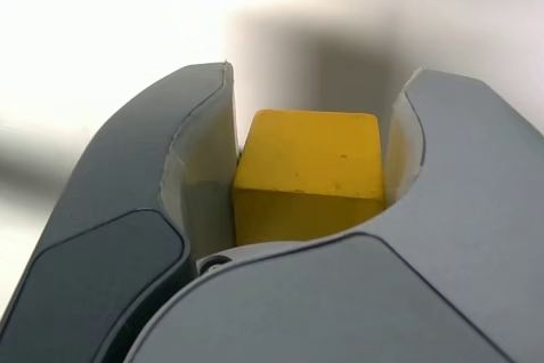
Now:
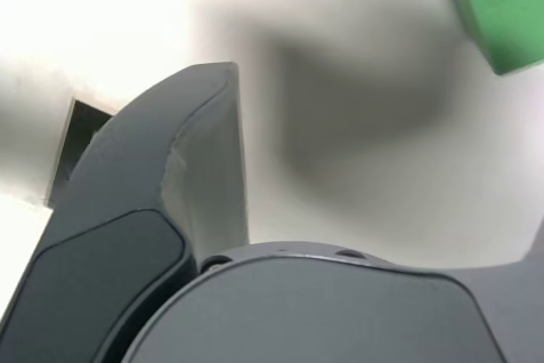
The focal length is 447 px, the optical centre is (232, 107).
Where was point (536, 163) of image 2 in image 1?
out of view
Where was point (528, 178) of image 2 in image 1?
out of view
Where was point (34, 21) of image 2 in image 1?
[158, 75]
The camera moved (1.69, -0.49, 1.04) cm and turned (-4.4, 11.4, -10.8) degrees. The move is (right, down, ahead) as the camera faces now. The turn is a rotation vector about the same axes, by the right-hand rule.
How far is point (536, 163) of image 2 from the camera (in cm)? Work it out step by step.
In image 1: out of view, so can't triangulate
Depth ≈ 23.4 cm
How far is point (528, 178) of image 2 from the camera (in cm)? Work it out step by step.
In image 1: out of view, so can't triangulate
Depth ≈ 24.0 cm
